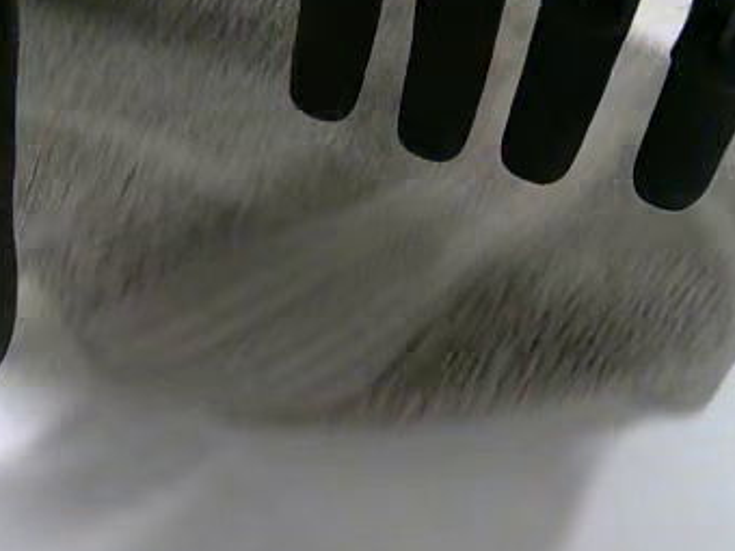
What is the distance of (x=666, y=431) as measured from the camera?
21.2 centimetres

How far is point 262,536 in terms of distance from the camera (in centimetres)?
15.1

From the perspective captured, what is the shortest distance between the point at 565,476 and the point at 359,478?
50 mm

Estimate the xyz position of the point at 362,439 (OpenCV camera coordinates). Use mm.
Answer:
(-1, 34, 176)

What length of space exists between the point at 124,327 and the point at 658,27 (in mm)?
397

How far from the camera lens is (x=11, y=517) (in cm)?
13.7

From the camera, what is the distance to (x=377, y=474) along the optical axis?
0.559 feet

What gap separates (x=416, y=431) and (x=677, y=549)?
6.3 centimetres

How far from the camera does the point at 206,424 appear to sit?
0.165m

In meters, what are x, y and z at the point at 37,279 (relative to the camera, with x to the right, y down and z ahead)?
(-0.068, 0.001, 0.174)

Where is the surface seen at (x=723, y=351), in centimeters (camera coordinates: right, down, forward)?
(9.8, 2.1, 23.8)

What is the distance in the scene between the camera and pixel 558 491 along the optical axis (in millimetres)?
184

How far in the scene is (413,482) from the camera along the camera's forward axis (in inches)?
6.78

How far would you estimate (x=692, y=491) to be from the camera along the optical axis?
0.199 m

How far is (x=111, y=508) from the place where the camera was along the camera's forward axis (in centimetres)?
14.5

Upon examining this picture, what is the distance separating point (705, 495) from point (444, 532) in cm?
7.3
